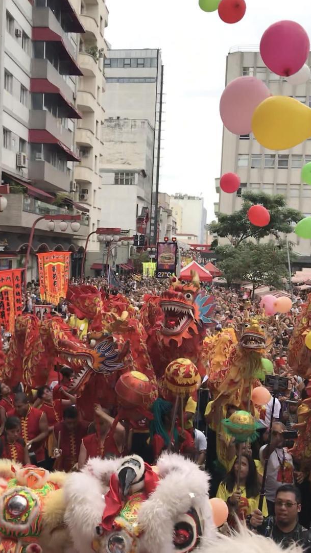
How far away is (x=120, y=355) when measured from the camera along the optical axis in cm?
413

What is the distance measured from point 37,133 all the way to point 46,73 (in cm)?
253

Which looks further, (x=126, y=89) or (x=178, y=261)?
(x=126, y=89)

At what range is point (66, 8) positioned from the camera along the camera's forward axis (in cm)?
2459

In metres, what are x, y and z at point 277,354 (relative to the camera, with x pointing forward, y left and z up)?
(7.76, -1.80, -1.15)

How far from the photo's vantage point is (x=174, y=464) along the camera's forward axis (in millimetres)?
2013

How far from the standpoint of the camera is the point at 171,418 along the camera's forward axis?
4094 millimetres

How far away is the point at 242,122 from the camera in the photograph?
4.95m

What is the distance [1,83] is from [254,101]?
51.5 ft

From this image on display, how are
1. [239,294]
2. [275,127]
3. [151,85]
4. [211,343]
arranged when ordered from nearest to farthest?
[275,127] < [211,343] < [239,294] < [151,85]

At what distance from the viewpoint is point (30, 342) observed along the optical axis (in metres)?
5.26

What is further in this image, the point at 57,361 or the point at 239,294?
the point at 239,294

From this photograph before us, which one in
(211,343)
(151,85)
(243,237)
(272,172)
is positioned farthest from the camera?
(151,85)

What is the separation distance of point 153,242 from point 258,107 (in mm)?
55828

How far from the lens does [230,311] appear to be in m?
11.6

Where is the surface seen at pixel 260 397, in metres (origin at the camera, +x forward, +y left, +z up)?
(4.75, -0.95, -1.09)

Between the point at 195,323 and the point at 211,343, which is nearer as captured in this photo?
the point at 195,323

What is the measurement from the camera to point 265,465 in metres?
3.86

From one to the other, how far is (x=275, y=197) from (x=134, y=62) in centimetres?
4133

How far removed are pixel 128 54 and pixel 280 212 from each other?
43.5 m

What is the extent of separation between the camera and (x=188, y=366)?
4.10 metres

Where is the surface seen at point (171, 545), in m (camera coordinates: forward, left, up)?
(1.79, -0.06, -0.92)

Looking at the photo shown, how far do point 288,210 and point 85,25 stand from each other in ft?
50.7
